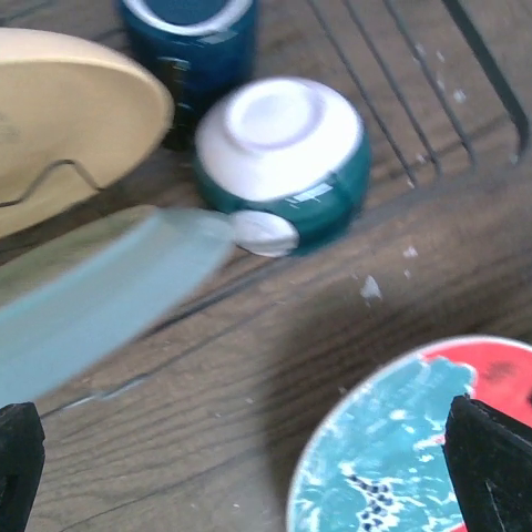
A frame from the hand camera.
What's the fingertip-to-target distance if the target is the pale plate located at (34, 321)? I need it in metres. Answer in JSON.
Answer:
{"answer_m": 0.088}
